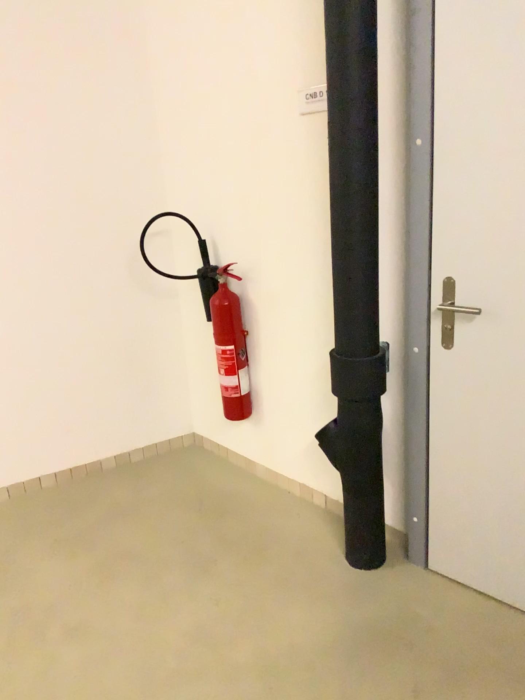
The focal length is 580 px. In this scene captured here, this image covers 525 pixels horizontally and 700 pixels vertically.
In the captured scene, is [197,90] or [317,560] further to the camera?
[197,90]

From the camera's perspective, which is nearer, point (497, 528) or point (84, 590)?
point (497, 528)

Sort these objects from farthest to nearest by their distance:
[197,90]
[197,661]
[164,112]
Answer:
[164,112] > [197,90] > [197,661]

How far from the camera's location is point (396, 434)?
2.17 m

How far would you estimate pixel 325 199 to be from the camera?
6.88ft

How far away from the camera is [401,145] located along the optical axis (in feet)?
6.07

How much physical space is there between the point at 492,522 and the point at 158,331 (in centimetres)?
181

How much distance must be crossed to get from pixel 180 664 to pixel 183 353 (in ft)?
5.16

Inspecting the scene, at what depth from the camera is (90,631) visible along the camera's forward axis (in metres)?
1.97

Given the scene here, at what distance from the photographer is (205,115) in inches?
98.0

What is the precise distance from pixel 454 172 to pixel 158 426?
6.81ft

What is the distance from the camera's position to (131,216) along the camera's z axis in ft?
9.27

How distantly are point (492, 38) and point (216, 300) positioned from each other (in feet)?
4.76

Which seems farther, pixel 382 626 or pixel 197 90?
pixel 197 90

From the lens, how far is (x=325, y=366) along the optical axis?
233 cm

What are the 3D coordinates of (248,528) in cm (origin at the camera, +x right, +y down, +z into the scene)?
(-5, 78, 245)

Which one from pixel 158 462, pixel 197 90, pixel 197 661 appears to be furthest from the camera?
pixel 158 462

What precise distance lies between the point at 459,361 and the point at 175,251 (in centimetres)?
160

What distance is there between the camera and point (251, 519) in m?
2.51

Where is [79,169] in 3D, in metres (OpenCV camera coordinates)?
(-0.83, -0.79, 2.65)

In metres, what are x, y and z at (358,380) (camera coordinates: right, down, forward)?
(0.32, 0.13, 1.93)

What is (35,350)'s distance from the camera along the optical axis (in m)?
2.72

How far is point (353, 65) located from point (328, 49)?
0.10 metres
